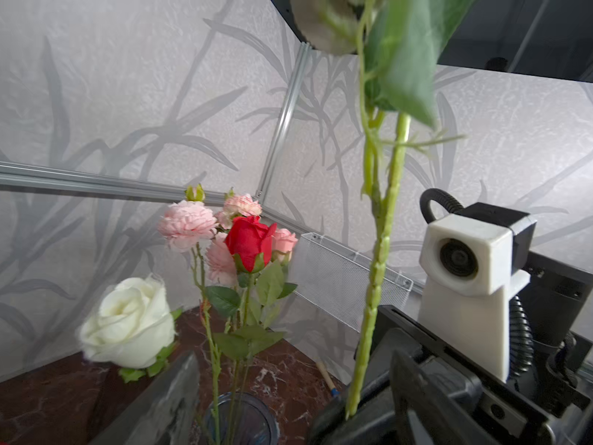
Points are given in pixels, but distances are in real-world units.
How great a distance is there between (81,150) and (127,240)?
0.745 ft

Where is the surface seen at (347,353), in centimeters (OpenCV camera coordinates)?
(17.2, 41.4, 84.6)

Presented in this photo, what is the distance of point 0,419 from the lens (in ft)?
1.377

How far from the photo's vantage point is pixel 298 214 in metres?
0.934

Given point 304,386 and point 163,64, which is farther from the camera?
point 304,386

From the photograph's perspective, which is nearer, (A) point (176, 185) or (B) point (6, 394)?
(B) point (6, 394)

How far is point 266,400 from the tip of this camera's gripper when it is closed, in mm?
667

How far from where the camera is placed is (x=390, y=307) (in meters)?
0.183

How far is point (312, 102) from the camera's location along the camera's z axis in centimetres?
90.3

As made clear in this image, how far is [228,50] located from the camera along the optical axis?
2.173 feet

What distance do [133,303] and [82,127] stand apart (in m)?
0.489

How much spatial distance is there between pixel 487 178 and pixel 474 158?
0.061 m

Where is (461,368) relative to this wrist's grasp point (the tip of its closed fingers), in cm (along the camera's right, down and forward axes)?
(9.0, 2.2, 4.0)

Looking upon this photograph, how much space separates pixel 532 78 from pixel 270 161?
30.48 inches

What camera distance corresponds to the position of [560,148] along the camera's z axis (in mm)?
602

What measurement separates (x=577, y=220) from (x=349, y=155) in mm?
582

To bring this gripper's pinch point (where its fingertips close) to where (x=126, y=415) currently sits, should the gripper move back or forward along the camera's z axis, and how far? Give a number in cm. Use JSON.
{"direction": "back", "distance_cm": 3.0}

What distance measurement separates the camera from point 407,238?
0.761 metres

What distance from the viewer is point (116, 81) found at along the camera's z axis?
1.598ft

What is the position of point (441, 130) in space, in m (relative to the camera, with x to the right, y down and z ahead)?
(0.410, -0.243, 0.710)

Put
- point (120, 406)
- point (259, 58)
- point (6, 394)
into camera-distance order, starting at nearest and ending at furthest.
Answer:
1. point (120, 406)
2. point (6, 394)
3. point (259, 58)

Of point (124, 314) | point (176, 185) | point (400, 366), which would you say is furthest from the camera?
point (176, 185)

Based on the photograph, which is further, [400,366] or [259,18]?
[259,18]

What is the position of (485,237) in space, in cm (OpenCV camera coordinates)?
(8.6, 0.6, 11.4)

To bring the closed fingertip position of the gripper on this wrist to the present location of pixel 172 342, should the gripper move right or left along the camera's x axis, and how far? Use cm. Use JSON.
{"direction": "left", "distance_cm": 8.7}

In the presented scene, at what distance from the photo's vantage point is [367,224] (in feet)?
2.683

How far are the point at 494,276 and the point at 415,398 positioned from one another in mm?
74
